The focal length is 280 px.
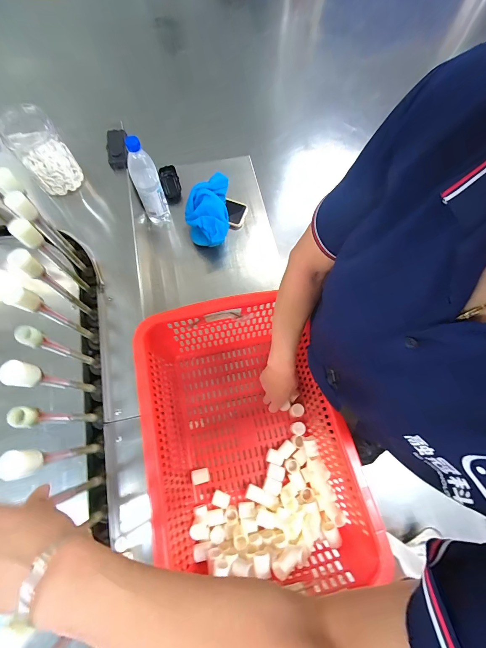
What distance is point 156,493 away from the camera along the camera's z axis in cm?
46.9

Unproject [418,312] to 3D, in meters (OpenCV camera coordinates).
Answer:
(0.131, -0.009, 0.213)

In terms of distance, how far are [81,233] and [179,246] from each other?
267mm

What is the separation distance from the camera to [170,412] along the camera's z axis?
1.958ft

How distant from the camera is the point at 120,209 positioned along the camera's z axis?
29.94 inches

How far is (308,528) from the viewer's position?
0.539 metres

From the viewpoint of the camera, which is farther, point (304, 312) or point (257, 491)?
point (257, 491)

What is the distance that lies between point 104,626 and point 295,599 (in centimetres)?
14.1

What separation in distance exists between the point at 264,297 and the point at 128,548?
48.9 centimetres

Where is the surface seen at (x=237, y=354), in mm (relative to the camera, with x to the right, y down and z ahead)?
(-14, 77, 722)

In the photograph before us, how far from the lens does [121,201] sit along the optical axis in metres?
0.766

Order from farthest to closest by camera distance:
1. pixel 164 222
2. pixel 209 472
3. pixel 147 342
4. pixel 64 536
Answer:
pixel 164 222 → pixel 209 472 → pixel 147 342 → pixel 64 536

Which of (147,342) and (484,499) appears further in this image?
(147,342)

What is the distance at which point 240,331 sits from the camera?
68.1 cm

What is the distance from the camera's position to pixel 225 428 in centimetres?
65.8

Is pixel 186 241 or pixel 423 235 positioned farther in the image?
pixel 186 241

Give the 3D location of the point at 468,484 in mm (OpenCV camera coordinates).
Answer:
(160, 114, 201)

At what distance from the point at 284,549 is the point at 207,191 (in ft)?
2.682

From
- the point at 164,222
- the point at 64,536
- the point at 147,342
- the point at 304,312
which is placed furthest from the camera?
the point at 164,222

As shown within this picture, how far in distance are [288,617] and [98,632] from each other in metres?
0.136

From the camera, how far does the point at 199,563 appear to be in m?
0.533

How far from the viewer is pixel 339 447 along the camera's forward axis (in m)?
0.509

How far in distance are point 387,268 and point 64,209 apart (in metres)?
0.723
